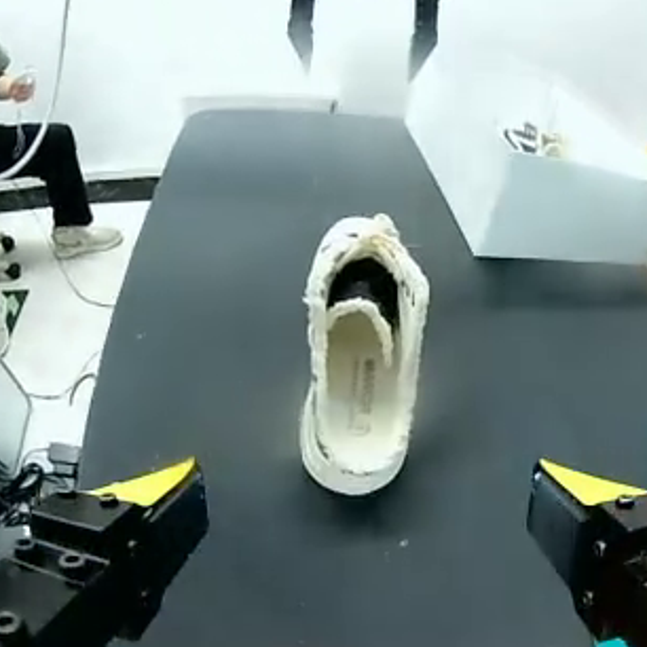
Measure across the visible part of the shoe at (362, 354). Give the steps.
Physical size ≈ 7.5 cm
Endpoints: (310, 353), (422, 357)
Size in the image = sqrt((422 - 310)^2 + (357 - 353)^2) = 112 px
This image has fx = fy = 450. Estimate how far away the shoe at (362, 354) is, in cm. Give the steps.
Distance = focal length * physical size / size in the image = 450 * 7.5 / 112 = 30.1 cm
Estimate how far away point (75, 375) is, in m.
1.10
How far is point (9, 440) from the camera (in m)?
0.76
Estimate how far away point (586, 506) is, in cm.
7.3
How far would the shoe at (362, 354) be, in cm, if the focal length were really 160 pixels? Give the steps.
Distance = focal length * physical size / size in the image = 160 * 7.5 / 112 = 10.7 cm
